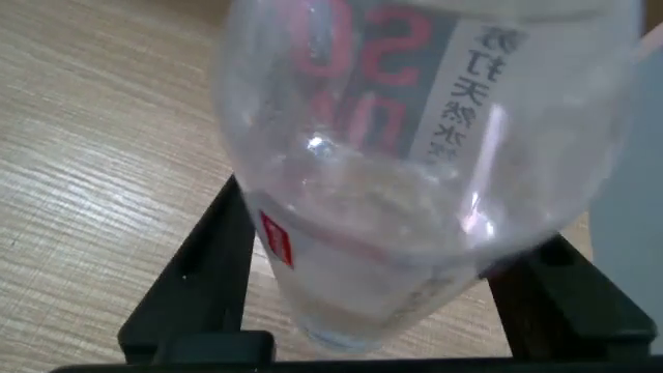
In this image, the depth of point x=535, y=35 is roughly 26 centimetres.
